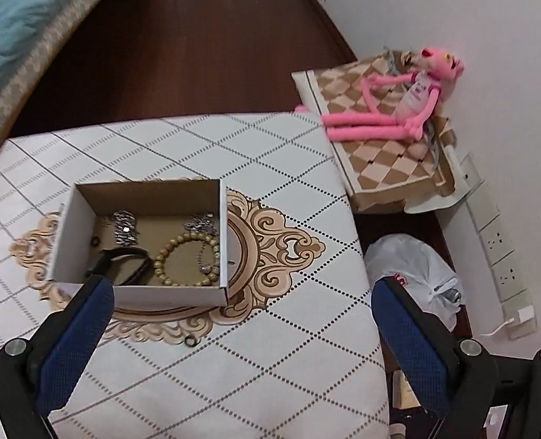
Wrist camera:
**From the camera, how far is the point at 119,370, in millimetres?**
290 mm

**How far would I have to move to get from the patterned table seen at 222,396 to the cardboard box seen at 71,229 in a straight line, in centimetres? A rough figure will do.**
24 cm

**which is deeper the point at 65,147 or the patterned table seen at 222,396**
the point at 65,147

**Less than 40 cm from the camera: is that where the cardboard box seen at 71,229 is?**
yes

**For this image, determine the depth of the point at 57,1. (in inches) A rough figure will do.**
26 in

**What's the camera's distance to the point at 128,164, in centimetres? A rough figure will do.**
42 cm

